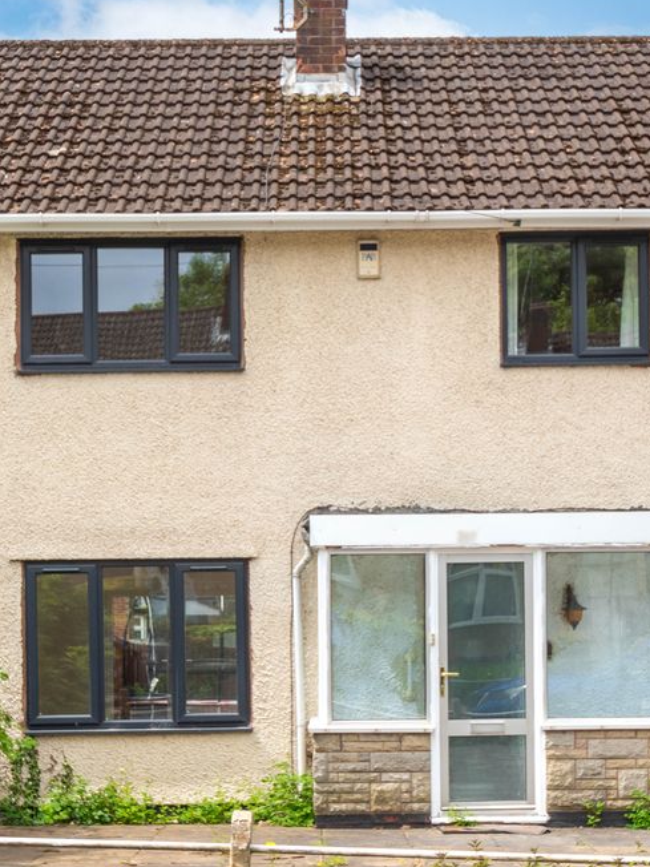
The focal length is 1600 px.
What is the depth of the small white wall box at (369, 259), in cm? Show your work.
Edge pixels: (369, 239), (369, 280)
True size: about 34.6 cm
Size in the image = 280 - 239 = 41 px
Depth = focal length * true size / size in the image = 1600 * 34.6 / 41 = 1350.2 cm
